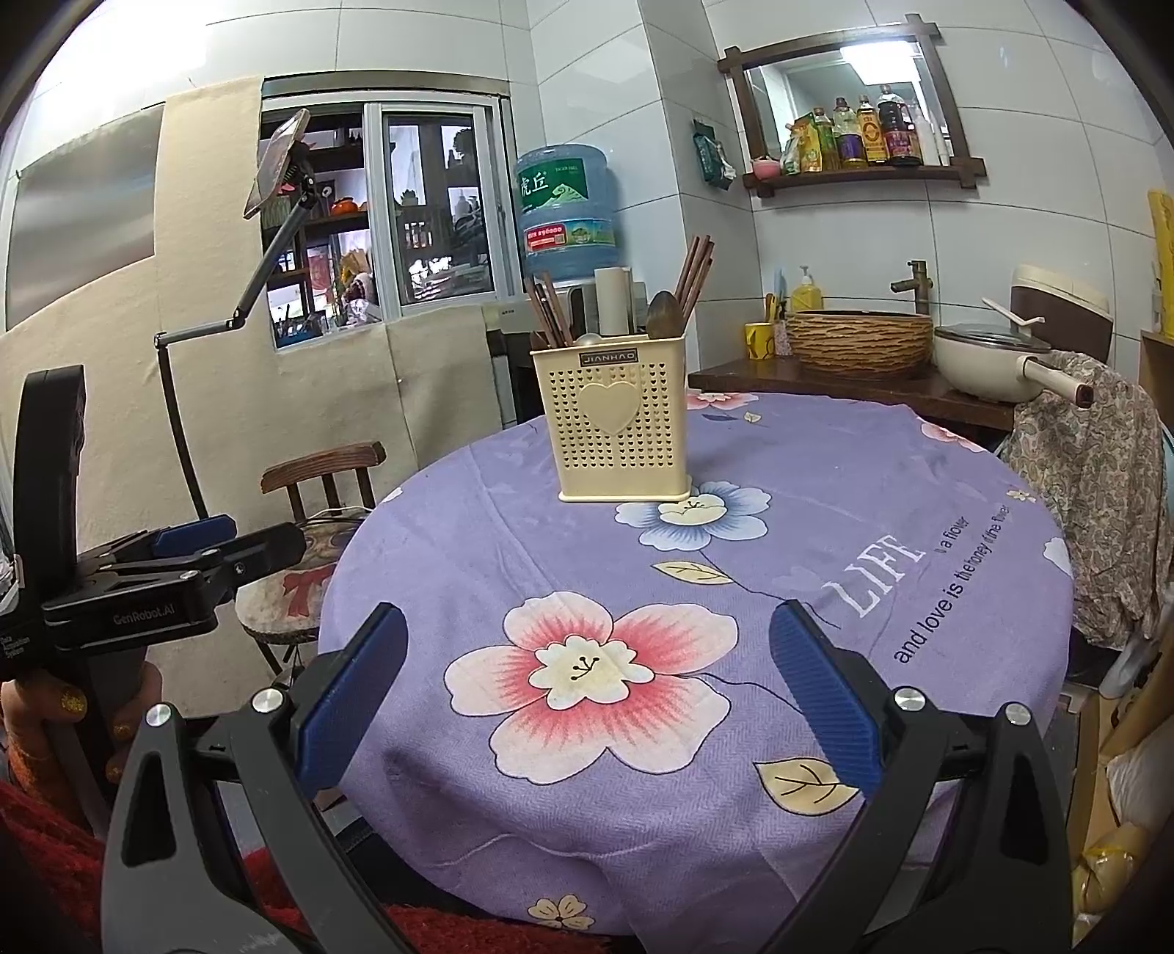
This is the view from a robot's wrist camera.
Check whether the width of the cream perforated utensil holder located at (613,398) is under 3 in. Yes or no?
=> No
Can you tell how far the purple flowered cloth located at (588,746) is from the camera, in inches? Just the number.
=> 7.3
